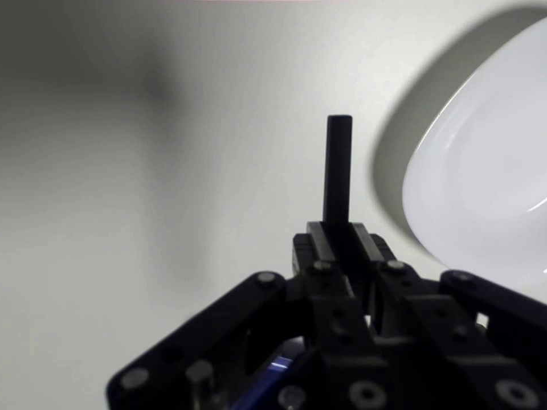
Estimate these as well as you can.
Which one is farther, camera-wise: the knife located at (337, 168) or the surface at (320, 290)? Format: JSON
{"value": "knife located at (337, 168)"}
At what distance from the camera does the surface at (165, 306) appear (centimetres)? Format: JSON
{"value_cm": 37.3}
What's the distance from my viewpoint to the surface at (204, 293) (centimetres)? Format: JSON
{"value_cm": 37.2}
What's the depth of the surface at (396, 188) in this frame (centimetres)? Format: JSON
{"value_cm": 34.7}
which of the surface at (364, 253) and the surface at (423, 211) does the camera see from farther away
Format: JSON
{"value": "surface at (423, 211)"}
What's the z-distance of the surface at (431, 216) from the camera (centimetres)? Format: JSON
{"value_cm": 34.6}
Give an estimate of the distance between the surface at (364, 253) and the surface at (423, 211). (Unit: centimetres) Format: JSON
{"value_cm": 22.3}
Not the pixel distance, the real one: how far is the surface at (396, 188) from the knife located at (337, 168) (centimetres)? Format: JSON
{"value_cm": 20.0}
